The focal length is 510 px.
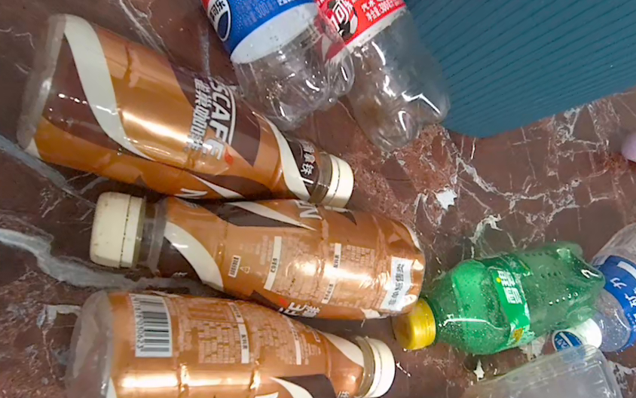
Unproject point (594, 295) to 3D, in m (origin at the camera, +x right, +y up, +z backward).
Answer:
(0.202, -0.066, -0.349)

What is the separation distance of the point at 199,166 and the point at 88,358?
9.0 centimetres

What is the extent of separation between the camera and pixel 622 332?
1.210 feet

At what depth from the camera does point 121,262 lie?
24.2 cm

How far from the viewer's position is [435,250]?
36.5cm

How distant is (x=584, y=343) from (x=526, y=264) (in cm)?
9.0

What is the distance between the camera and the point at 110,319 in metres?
0.199

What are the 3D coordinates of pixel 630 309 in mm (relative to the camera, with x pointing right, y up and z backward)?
(244, -81, -369)

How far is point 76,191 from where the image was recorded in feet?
0.856

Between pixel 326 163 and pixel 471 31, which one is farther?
pixel 471 31

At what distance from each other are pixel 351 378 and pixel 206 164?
0.129 metres

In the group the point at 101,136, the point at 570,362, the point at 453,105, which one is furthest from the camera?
the point at 453,105

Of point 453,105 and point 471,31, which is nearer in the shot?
point 471,31

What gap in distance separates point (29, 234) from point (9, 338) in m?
0.045

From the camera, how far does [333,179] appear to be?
296 mm

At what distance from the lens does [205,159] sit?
0.242 m

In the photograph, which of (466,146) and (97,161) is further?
(466,146)

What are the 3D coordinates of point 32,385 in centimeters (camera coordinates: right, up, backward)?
(-12.6, -7.9, -23.3)

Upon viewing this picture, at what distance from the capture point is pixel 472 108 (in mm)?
368

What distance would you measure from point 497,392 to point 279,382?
0.525 feet

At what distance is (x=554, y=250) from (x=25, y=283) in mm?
322

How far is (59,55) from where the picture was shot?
0.681ft

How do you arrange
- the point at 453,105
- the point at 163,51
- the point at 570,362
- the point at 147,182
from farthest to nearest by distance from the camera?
the point at 453,105, the point at 570,362, the point at 163,51, the point at 147,182
